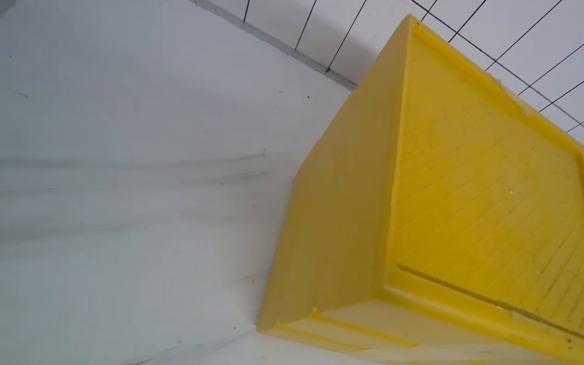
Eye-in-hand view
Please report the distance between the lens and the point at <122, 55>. About 38.7 centimetres
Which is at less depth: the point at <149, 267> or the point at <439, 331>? The point at <439, 331>
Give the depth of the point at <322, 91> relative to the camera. About 48.0 centimetres
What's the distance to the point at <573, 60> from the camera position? About 41.6 centimetres
